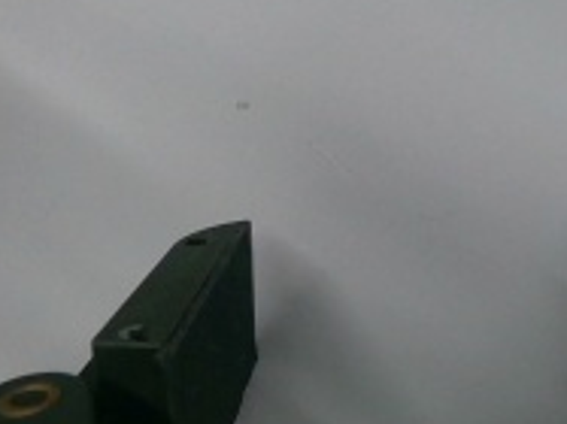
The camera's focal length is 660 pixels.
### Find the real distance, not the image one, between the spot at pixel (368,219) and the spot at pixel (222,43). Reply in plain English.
Taking depth into account, the spot at pixel (368,219) and the spot at pixel (222,43) are 5.0 centimetres apart.

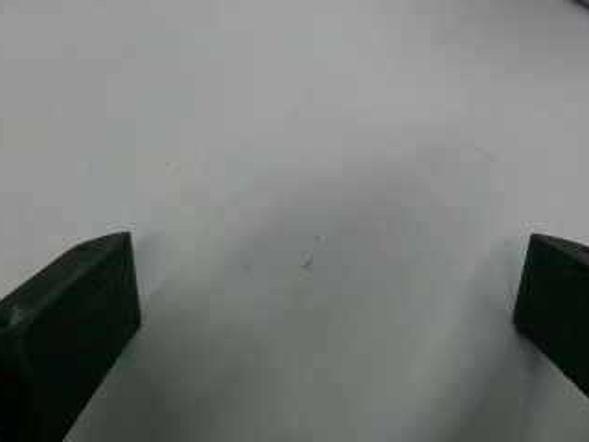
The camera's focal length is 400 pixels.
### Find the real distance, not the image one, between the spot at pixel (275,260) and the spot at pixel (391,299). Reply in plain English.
Taking depth into account, the spot at pixel (275,260) and the spot at pixel (391,299) are 3.1 centimetres apart.

